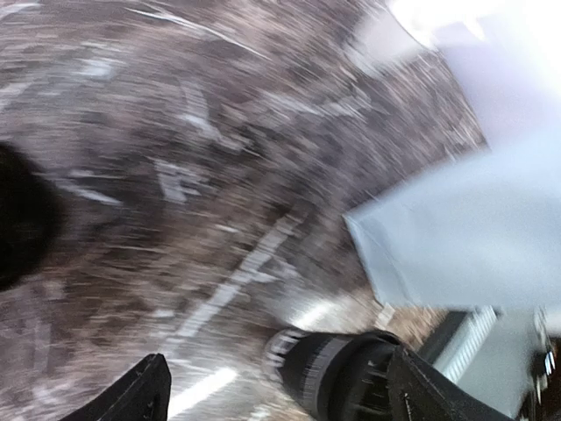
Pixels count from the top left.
How far back from the lens is the spot at pixel [143, 120] in cm? Reply in plain English.
Answer:
From the look of it, the spot at pixel [143, 120] is 25 cm from the camera.
What is the Euclidean distance between the spot at pixel [427, 37] and the spot at pixel [344, 45] in cm? Reply in plain English.
Answer:
The spot at pixel [427, 37] and the spot at pixel [344, 45] are 13 cm apart.
how far away is the spot at pixel [357, 132] from the camera in this shot
[cm] Reply in plain English.
Answer:
The scene depth at the spot at pixel [357, 132] is 37 cm.
Tell me if the spot at pixel [427, 37] is nearer to the camera than 50 cm. Answer yes or no.
Answer:
Yes.
Estimate the distance that separates the spot at pixel [357, 132] and the spot at pixel [256, 58]. [cm] Reply in plain English.
Answer:
A string stretched from the spot at pixel [357, 132] to the spot at pixel [256, 58] would measure 16 cm.
depth of the spot at pixel [256, 58]
[cm] Reply in plain English.
Answer:
The estimated depth of the spot at pixel [256, 58] from the camera is 33 cm.
